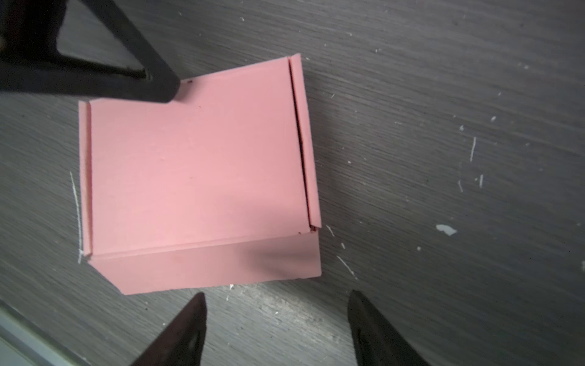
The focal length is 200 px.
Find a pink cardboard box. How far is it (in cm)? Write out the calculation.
Position in the image: (200, 197)
Opposite edges: (81, 191), (314, 164)
Span in the image = sqrt((314 - 81)**2 + (191 - 164)**2) = 235 px
Actual span ~ 14.7 cm
Depth = focal length * actual span / span in the image = 200 * 14.7 / 235 = 12.5 cm
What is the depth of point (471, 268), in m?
0.136
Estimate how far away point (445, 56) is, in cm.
15.0
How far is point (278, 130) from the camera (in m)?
0.118
